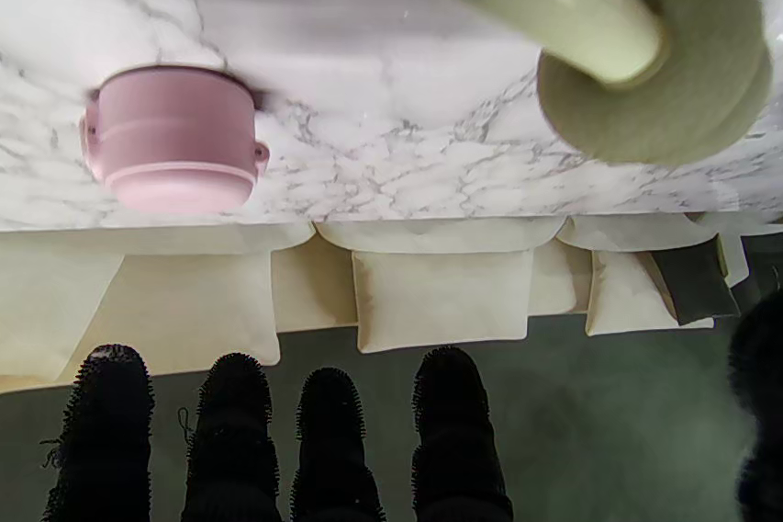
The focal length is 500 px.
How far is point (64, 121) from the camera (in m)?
0.235
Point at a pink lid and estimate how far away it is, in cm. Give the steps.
Position in the image: (173, 139)
Opposite edges: (82, 140), (255, 140)
Apparent size = 255 - 82 = 173 px
Actual size: about 7.0 cm
Distance = focal length * actual size / apparent size = 500 * 7.0 / 173 = 20.2 cm
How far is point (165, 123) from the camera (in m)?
0.187
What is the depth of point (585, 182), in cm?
46.0
